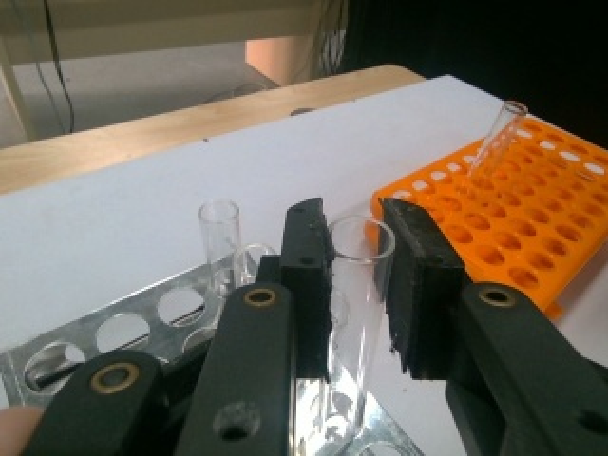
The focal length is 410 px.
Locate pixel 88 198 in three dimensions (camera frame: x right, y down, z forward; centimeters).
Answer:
(-16.5, -2.3, 31.5)

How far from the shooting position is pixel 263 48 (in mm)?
2073

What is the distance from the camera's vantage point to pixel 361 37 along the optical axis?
137.3cm

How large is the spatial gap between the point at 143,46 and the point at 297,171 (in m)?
1.326

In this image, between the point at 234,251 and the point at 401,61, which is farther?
the point at 401,61

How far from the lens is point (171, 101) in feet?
5.990

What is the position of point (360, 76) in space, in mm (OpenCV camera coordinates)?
(84, -226, 613)

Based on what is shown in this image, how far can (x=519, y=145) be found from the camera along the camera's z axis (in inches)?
14.11

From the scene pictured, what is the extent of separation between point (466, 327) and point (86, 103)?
1.985 meters

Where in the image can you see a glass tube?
(354, 314)

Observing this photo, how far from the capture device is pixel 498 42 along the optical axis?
114.2 cm

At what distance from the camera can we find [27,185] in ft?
1.138

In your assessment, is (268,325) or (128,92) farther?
(128,92)

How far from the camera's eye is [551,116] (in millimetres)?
1071

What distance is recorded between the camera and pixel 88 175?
13.26 inches

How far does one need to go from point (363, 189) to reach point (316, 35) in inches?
61.87

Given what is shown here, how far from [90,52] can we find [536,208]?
146.8 cm

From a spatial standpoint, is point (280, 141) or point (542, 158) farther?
point (280, 141)
